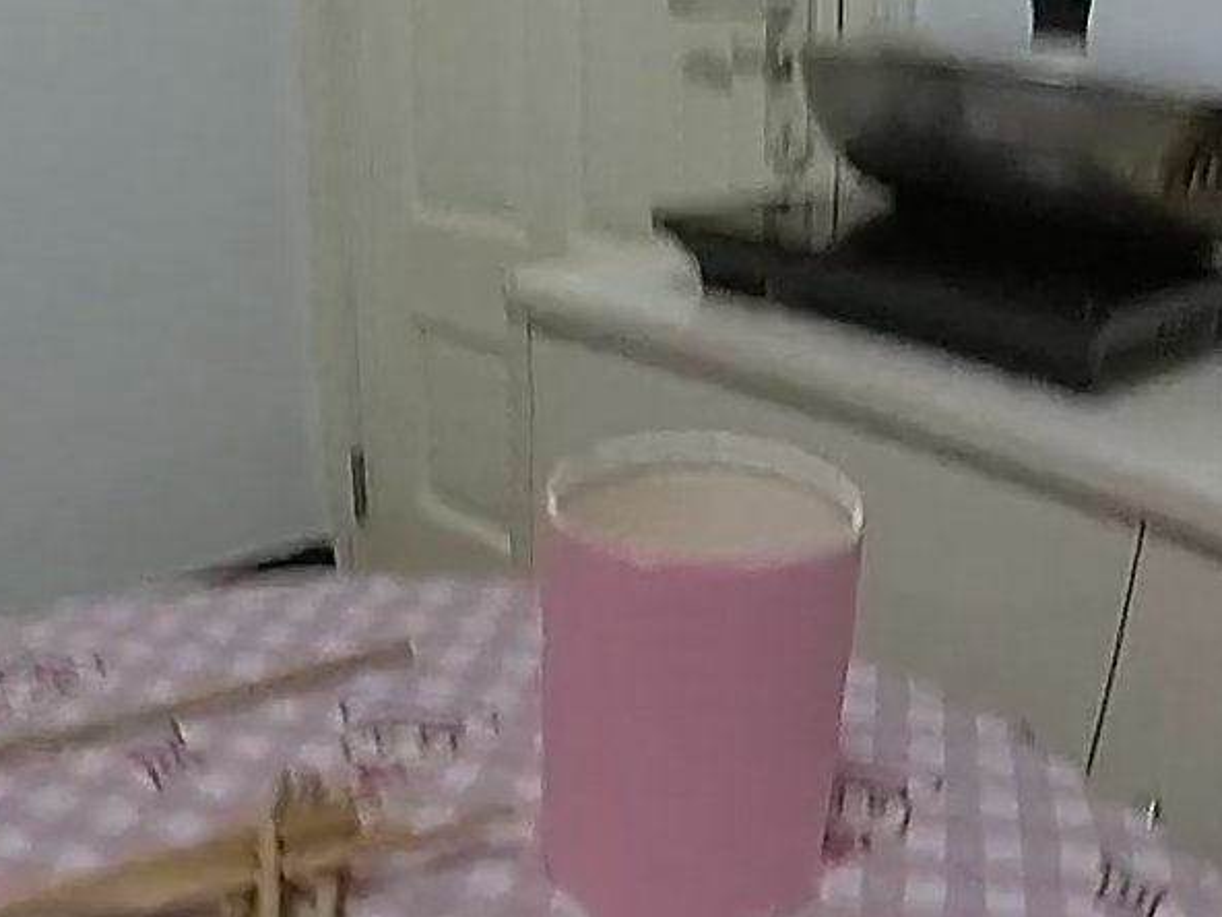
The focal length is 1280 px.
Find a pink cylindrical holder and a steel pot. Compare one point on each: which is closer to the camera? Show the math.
Pink cylindrical holder: pixel (661, 845), depth ≈ 31.7 cm
Steel pot: pixel (1051, 135), depth ≈ 53.7 cm
Compare the depths: 31.7 < 53.7
Closer to the camera: pink cylindrical holder
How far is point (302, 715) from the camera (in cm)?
43.5
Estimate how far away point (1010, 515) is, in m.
0.497
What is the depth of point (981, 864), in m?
0.344
